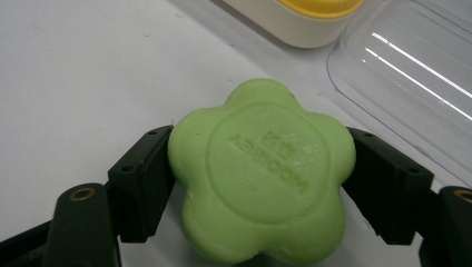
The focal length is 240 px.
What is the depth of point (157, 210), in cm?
7.3
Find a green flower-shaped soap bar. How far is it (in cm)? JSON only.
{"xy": [263, 152], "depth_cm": 6.5}
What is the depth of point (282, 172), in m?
0.064
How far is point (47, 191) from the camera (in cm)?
9.8
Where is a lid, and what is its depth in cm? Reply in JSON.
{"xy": [400, 58], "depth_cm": 13.6}
